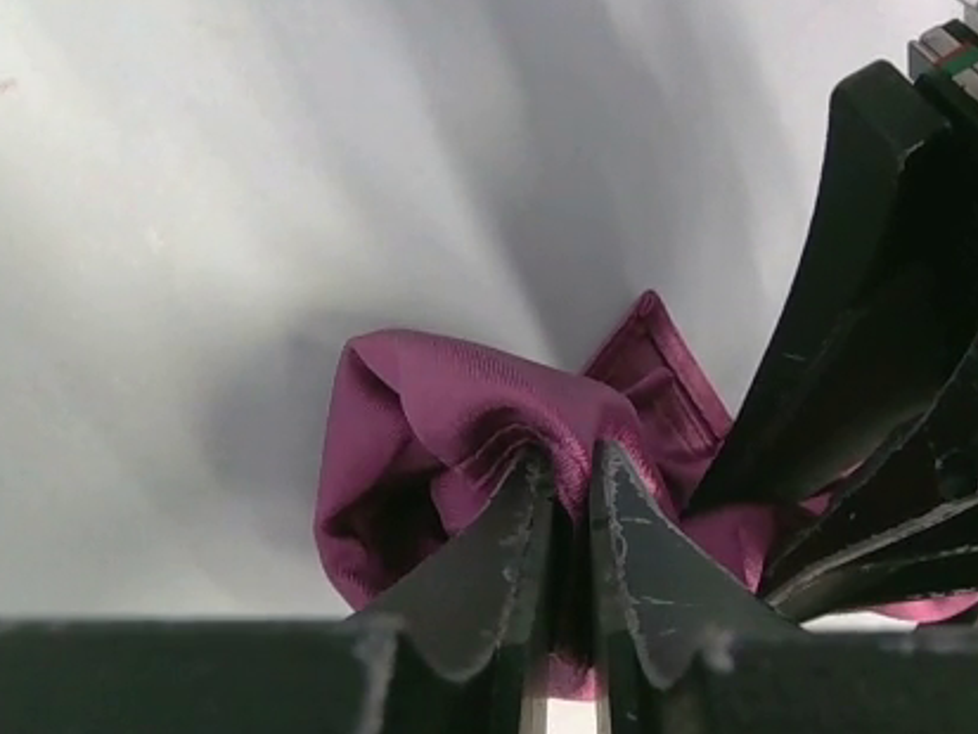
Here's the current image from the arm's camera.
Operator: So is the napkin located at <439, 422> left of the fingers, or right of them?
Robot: Left
